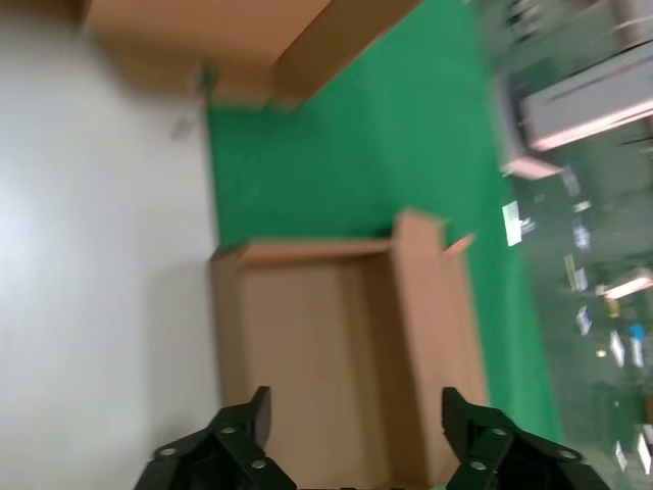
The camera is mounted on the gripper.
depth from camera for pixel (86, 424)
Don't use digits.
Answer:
twenty-five centimetres
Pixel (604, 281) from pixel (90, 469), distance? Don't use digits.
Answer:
three hundred ninety-nine centimetres
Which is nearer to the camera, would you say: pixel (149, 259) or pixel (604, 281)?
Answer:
pixel (149, 259)
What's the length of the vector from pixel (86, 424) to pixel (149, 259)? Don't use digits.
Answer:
twelve centimetres
